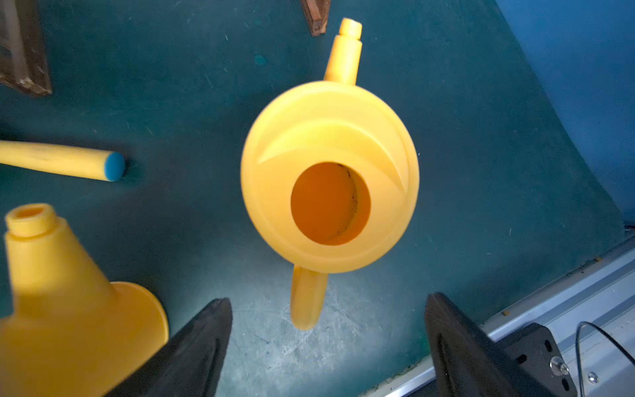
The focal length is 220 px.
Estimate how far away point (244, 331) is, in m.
0.210
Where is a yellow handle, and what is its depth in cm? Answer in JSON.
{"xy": [56, 159], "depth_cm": 19.3}
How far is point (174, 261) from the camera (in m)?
0.213
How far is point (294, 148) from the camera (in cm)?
13.2
